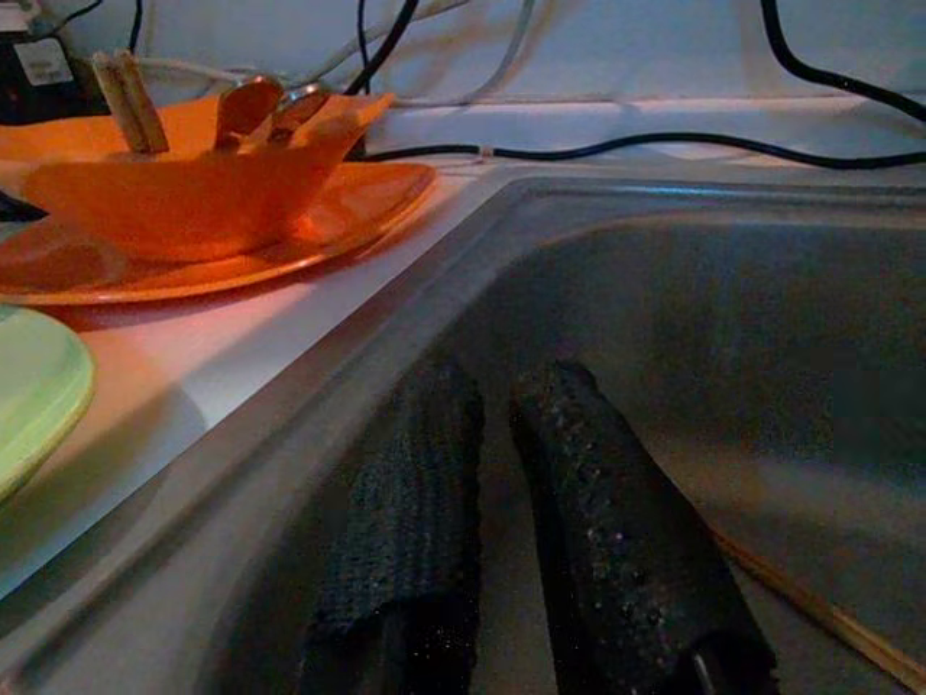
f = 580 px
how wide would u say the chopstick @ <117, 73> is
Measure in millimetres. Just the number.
14
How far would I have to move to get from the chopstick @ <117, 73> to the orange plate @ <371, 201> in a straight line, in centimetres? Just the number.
12.3
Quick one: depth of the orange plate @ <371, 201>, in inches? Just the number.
11.6
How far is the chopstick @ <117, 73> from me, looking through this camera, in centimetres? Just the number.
19.7
